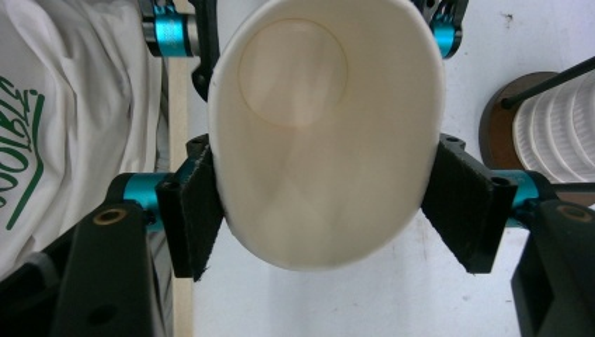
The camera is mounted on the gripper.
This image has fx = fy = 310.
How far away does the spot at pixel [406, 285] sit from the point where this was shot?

Along the camera's viewing axis, the spot at pixel [406, 285] is 21.5 centimeters out.

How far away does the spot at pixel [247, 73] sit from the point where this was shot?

Along the camera's viewing axis, the spot at pixel [247, 73] is 13.9 centimeters out.

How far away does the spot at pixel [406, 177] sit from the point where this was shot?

Along the camera's viewing axis, the spot at pixel [406, 177] is 10.4 centimeters out.

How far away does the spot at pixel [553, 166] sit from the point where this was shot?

Along the camera's viewing axis, the spot at pixel [553, 166] is 19.8 centimeters out.

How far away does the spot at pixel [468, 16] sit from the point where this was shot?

Along the camera's viewing axis, the spot at pixel [468, 16] is 24.6 centimeters out.

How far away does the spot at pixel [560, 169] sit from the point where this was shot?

Along the camera's viewing axis, the spot at pixel [560, 169] is 19.5 centimeters out.

